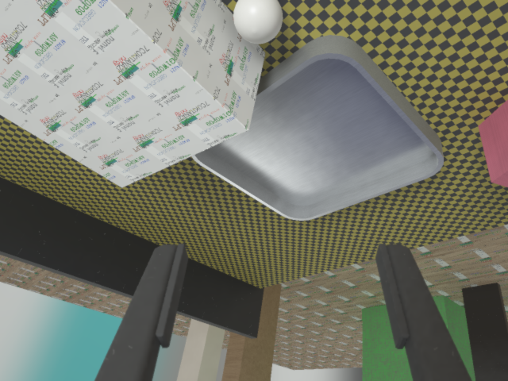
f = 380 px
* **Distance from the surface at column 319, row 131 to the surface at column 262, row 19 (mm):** 181 millimeters
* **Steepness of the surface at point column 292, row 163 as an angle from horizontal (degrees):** 0°
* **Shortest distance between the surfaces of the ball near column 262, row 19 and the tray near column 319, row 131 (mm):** 36 millimeters
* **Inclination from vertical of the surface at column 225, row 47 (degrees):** 0°
